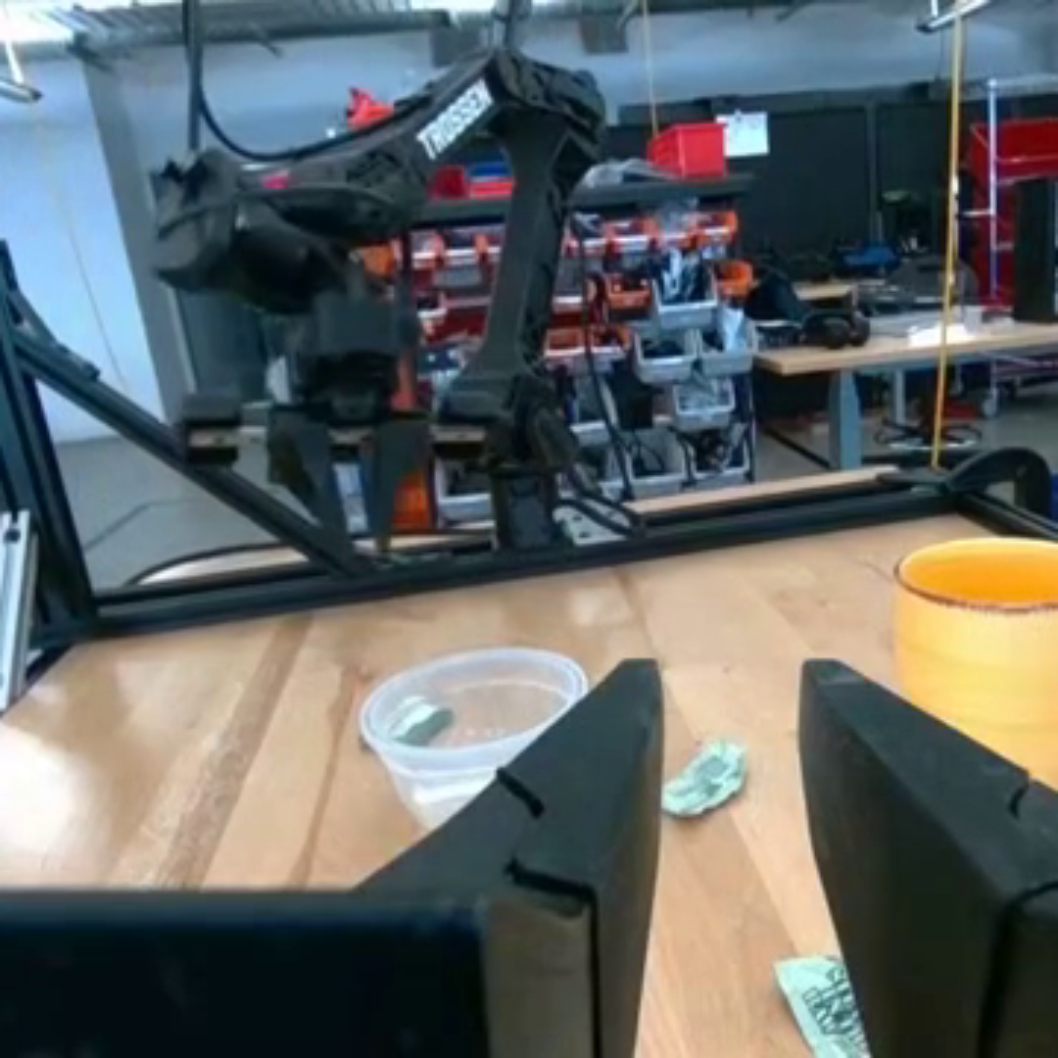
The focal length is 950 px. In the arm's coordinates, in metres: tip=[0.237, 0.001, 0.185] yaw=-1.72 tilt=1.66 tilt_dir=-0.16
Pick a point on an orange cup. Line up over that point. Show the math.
Orange cup: at (1044, 636)
Going straight down, the gripper lands: below the image
Offset right in the image ≈ 0.135 m
Offset up in the image ≈ 0.240 m
Image right, in the arm's axes = (cos(yaw), sin(yaw)) = (cos(-1.72), sin(-1.72)) = (-0.149, -0.989)
Image up, in the arm's axes = (-sin(yaw), cos(yaw)) = (0.989, -0.149)
Move = offset right · image right + offset up · image up = 0.135 · (-0.149, -0.989) + 0.240 · (0.989, -0.149) = (0.217, -0.169) m
New position = tip + move = (0.237, 0.001) + (0.217, -0.169) = (0.454, -0.168) m
Length of the move = √(0.217² + (-0.169)²) = 0.275 m
Lined up before moving (within 0.02 m)? 0.275 ≥ 0.02, so no
